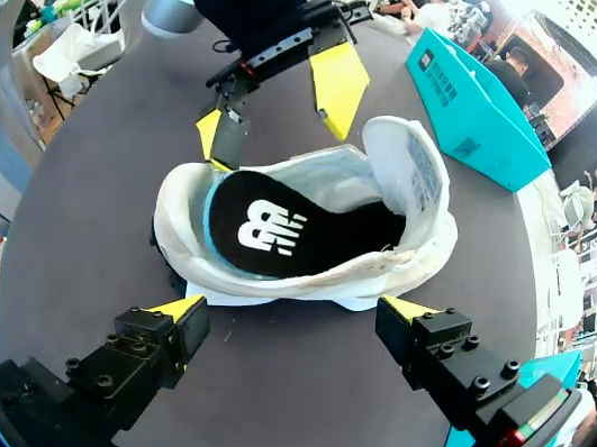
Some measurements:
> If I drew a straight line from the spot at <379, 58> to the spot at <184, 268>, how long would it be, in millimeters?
617 mm
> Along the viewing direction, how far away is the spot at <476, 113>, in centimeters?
27.4 cm
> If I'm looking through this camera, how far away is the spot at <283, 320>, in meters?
0.201 m
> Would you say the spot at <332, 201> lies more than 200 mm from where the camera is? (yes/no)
no
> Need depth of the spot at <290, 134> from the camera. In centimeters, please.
28.3 cm
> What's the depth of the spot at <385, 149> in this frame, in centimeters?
12.1 cm
